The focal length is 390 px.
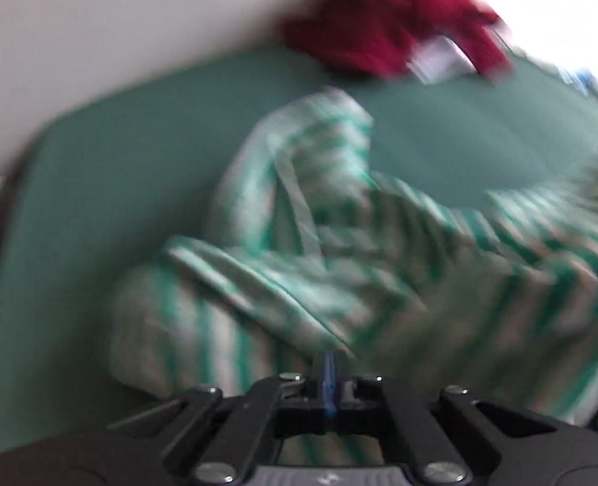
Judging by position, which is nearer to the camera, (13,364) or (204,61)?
(13,364)

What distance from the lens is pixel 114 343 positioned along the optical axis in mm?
218

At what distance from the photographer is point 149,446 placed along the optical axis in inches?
2.50

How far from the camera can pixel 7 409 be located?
0.204 m

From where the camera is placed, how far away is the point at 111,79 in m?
0.525

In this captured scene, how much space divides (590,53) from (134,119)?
1.282 meters

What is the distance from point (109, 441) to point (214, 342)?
0.131 meters

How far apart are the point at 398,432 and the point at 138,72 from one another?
62.3 centimetres

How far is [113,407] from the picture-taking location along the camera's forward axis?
0.673 ft

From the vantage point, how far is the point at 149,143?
421 mm

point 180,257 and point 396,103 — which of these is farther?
point 396,103

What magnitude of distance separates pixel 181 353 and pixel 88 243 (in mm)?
187

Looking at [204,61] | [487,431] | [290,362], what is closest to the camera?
[487,431]

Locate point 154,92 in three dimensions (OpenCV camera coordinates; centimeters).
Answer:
(-21.6, -22.4, 52.1)

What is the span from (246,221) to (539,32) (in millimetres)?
981

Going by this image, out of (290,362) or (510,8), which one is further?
(510,8)

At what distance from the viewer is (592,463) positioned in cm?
4.8

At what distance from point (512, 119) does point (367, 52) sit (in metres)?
0.203

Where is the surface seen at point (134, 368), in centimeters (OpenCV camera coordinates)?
(-9.6, 7.0, 20.4)

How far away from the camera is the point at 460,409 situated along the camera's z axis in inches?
3.08

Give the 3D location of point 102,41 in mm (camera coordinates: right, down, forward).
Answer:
(-301, -306, 479)

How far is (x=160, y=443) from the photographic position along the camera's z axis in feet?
0.214

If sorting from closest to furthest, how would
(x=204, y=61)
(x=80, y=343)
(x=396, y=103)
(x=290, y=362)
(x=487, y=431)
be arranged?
(x=487, y=431)
(x=290, y=362)
(x=80, y=343)
(x=396, y=103)
(x=204, y=61)
